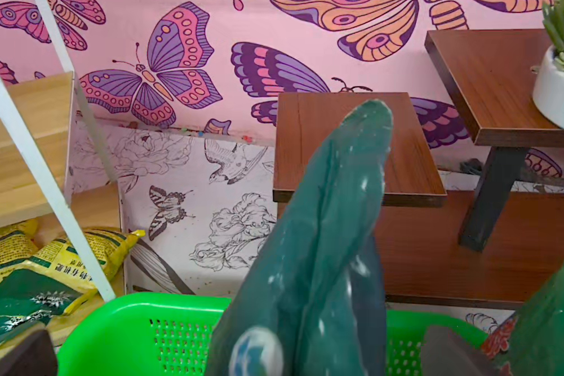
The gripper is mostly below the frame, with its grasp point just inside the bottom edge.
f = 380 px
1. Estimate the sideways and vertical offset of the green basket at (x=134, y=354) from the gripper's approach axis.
left 10.2 centimetres / down 24.8 centimetres
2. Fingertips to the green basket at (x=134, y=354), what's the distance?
approximately 32.0 centimetres
